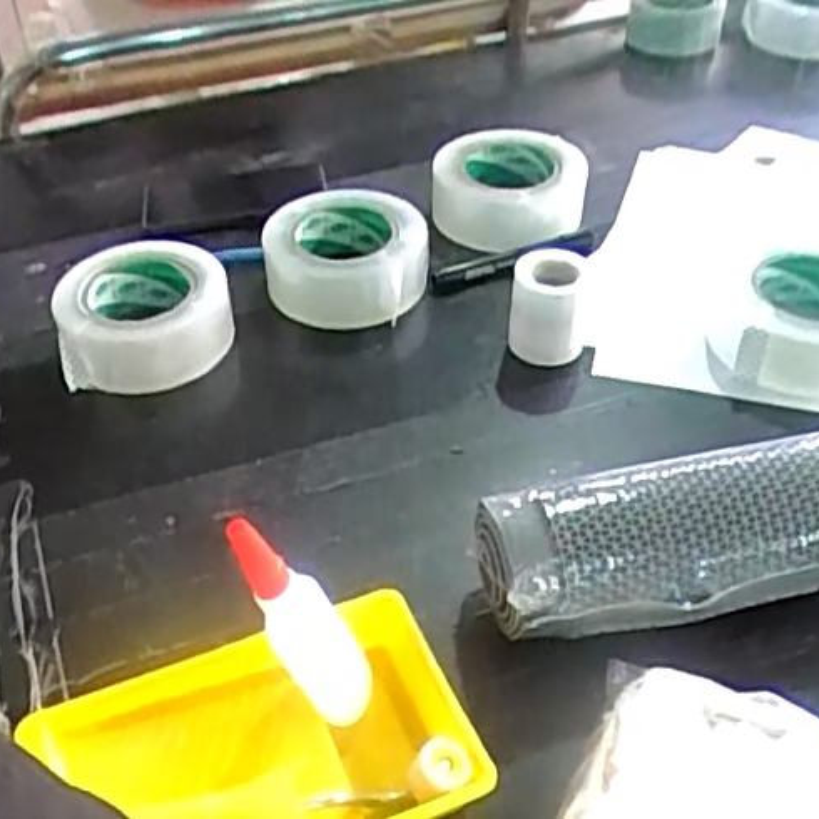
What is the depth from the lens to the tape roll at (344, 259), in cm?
75.1
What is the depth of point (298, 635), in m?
0.438
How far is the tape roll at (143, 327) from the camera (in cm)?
70.1
